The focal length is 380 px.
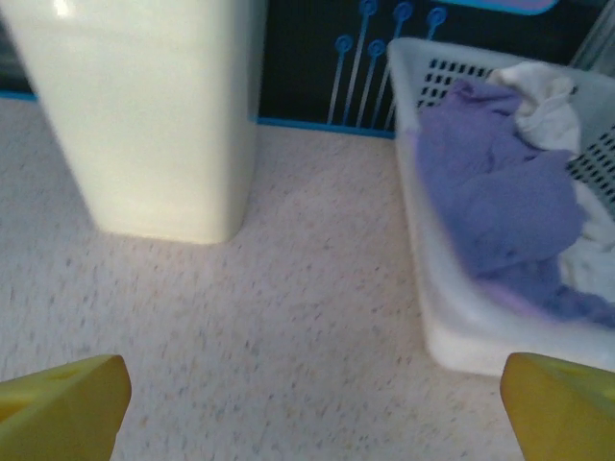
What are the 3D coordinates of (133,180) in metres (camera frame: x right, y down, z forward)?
(-0.115, -0.036, 0.245)

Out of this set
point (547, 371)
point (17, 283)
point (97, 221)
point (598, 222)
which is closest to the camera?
point (547, 371)

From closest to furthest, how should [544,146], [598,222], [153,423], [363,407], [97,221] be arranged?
[153,423], [363,407], [97,221], [598,222], [544,146]

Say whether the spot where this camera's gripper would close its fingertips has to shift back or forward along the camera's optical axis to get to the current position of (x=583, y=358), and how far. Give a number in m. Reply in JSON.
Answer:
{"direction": "forward", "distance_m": 0.078}

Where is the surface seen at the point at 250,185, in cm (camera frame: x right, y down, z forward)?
(-5.3, -4.4, 34.0)

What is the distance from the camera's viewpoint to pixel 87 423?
79 millimetres

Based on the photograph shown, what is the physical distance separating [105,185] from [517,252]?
11.01 inches

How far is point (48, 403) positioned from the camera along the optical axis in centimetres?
6.8

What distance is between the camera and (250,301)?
263mm

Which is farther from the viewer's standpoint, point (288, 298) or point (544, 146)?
point (544, 146)

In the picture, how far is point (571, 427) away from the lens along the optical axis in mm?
70

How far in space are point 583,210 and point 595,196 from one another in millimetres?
30

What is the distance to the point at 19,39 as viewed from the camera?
0.608 feet

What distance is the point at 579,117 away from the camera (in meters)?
0.396

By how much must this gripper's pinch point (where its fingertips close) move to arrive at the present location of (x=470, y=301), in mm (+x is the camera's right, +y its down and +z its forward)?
(67, -7, 65)

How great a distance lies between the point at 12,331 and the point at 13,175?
0.533 feet

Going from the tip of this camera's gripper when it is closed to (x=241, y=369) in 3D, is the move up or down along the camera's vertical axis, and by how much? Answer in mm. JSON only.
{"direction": "down", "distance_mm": 47}

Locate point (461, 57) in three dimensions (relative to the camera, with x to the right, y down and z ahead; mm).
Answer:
(159, -185, 389)

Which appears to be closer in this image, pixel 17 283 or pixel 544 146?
pixel 17 283

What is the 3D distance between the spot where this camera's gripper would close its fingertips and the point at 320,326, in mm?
166

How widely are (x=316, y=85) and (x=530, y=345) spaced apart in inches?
14.46

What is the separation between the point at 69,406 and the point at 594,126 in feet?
1.611

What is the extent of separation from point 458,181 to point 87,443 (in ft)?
0.998

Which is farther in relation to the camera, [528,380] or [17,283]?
[17,283]

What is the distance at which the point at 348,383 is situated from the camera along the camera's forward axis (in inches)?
9.08

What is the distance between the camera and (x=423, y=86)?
40.2 cm

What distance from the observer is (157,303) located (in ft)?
0.828
